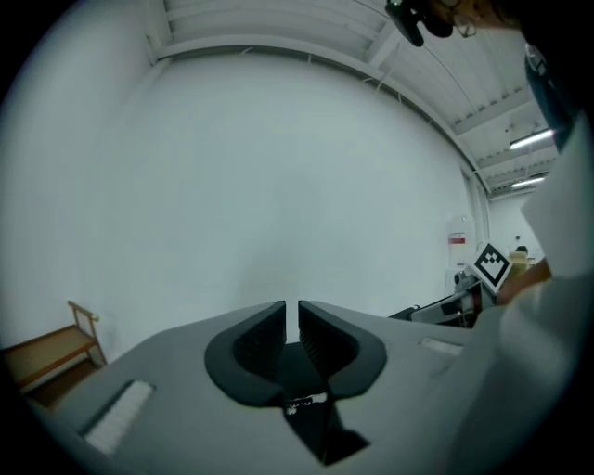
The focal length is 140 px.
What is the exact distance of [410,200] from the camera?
82.6 cm

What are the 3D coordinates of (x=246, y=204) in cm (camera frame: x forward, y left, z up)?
(57.3, 21.1, 13.9)

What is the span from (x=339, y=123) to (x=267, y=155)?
0.552 meters

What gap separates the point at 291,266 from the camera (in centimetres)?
59.7

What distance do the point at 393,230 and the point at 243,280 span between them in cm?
86.5

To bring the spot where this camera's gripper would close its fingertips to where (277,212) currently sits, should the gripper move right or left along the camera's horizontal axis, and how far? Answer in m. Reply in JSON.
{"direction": "left", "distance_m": 0.085}

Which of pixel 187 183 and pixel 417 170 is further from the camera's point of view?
pixel 417 170

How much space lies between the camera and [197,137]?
53.4 centimetres

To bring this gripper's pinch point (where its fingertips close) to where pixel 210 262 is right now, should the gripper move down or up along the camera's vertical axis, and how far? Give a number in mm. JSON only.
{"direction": "down", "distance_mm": 50}

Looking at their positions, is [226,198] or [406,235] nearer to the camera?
[226,198]

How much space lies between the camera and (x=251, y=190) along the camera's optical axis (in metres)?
0.583

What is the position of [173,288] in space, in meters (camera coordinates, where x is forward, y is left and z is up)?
(0.467, 0.525, -0.220)

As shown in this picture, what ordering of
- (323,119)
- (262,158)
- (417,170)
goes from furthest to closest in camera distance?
(417,170) > (323,119) > (262,158)

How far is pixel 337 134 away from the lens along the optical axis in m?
0.724

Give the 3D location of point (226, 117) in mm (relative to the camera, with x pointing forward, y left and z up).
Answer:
(576, 373, 651)

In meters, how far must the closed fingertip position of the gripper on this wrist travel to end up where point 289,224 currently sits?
0.511

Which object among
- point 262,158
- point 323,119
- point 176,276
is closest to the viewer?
point 176,276

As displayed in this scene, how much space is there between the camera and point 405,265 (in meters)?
0.767

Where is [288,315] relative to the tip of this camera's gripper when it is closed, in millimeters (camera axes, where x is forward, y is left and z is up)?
(463, 41, -298)

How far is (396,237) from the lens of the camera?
2.489ft

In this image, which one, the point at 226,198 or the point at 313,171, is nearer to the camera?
the point at 226,198

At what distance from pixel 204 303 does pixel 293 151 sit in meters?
0.821

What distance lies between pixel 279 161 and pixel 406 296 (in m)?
1.125

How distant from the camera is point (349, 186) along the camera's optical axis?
2.298 feet

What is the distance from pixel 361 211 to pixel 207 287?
0.820 meters

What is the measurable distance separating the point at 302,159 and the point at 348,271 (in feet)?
2.001

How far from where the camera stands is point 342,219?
26.49 inches
